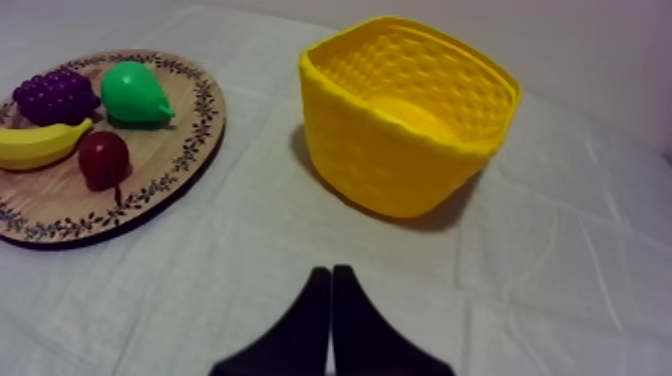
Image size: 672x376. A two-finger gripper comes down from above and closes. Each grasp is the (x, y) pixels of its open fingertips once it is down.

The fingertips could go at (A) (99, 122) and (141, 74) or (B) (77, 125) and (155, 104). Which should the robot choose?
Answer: A

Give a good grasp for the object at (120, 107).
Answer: [[93, 110], [168, 89]]

